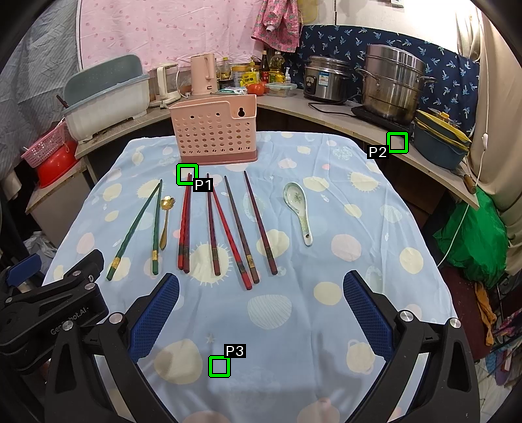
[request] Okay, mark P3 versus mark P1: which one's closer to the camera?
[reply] mark P3
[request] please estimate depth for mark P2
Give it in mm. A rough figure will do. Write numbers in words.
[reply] five hundred seventy millimetres
